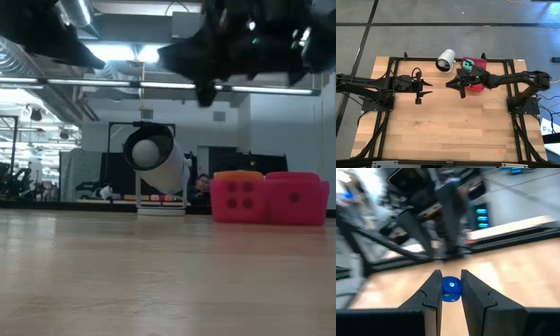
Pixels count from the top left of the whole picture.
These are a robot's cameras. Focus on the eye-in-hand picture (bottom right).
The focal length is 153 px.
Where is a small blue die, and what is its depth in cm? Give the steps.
Pixel: (451, 290)
Endpoints: (452, 276), (452, 302)
Apparent size = 302 - 276 = 26 px
Physical size ≈ 1.7 cm
Depth = focal length · physical size / apparent size = 153 · 1.7 / 26 = 10.0 cm
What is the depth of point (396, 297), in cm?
46.8
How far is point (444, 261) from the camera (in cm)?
55.7
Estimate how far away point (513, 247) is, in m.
0.508
